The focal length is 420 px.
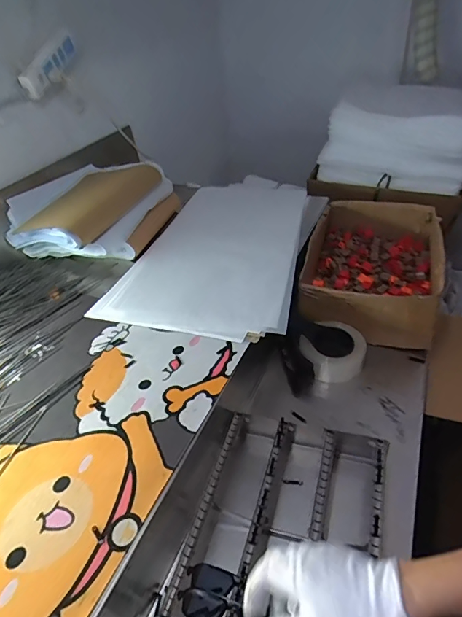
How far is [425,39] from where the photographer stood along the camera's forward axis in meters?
1.455

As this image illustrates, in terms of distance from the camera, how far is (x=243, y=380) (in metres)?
0.803

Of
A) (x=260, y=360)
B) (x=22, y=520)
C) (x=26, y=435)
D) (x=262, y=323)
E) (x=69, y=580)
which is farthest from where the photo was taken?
(x=260, y=360)

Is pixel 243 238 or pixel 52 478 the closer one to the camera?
pixel 52 478

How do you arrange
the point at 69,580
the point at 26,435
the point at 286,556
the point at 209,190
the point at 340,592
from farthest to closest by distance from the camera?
1. the point at 209,190
2. the point at 26,435
3. the point at 69,580
4. the point at 286,556
5. the point at 340,592

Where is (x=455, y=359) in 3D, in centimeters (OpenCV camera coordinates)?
(49.4, 11.3, 92.6)

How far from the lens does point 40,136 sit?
1022 mm

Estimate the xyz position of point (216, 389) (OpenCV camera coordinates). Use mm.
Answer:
(-23, 126, 654)

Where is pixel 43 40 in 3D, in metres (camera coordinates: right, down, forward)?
(-0.435, -0.620, 0.976)

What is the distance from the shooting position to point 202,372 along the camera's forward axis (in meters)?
0.685

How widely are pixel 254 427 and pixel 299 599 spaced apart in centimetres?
36.6

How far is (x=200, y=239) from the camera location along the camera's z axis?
3.592 feet

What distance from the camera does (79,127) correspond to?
1.094 meters

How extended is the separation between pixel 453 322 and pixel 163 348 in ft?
2.167

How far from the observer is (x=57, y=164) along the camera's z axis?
1079 mm

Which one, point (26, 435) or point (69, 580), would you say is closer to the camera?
point (69, 580)

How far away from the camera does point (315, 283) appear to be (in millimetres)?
1055

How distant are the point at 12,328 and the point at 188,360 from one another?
36.5cm

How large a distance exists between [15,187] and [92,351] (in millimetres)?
500

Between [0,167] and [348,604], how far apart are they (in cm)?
102.5

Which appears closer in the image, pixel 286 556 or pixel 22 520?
pixel 286 556

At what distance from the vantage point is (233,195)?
149.2 centimetres

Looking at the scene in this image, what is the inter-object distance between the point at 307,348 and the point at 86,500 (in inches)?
18.88
